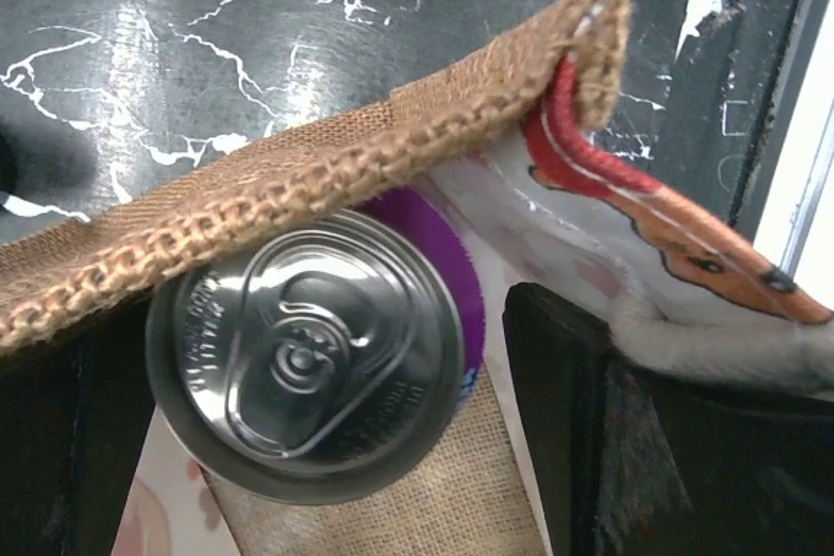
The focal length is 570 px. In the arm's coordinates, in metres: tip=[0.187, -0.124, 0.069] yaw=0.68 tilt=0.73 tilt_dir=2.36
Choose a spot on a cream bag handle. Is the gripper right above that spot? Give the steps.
Cream bag handle: at (717, 340)
Spot straight below the gripper: (340, 293)
Gap right in the picture ≈ 0.052 m
Gap up in the picture ≈ 0.017 m, ignoring height (the point only appears below the landing spot because of the viewpoint)
Picture right, in the arm's axes = (cos(yaw), sin(yaw)) = (cos(0.68), sin(0.68)) = (0.778, 0.629)
Picture up, in the arm's axes = (-sin(yaw), cos(yaw)) = (-0.629, 0.778)
Move = gap right × picture right + gap up × picture up = 0.052 × (0.778, 0.629) + 0.017 × (-0.629, 0.778) = (0.030, 0.046) m
Goal = tip + move = (0.187, -0.124) + (0.030, 0.046) = (0.217, -0.078) m
Distance to move = √(0.030² + 0.046²) = 0.055 m
Lined up (within 0.02 m)? 0.055 ≥ 0.02, so no
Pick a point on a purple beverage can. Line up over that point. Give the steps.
Purple beverage can: at (306, 354)
Spot straight below the gripper: (340, 293)
Gap right in the picture ≈ 0.001 m
Gap up in the picture ≈ 0.006 m, ignoring height (the point only appears below the landing spot because of the viewpoint)
Picture right, in the arm's axes = (cos(yaw), sin(yaw)) = (cos(0.68), sin(0.68)) = (0.778, 0.629)
Picture up, in the arm's axes = (-sin(yaw), cos(yaw)) = (-0.629, 0.778)
Move = gap right × picture right + gap up × picture up = 0.001 × (0.778, 0.629) + 0.006 × (-0.629, 0.778) = (-0.003, 0.005) m
Goal = tip + move = (0.187, -0.124) + (-0.003, 0.005) = (0.184, -0.119) m
Distance to move = √((-0.003)² + 0.005²) = 0.006 m
Lined up before the move (within 0.02 m)? 0.006 < 0.02, so yes
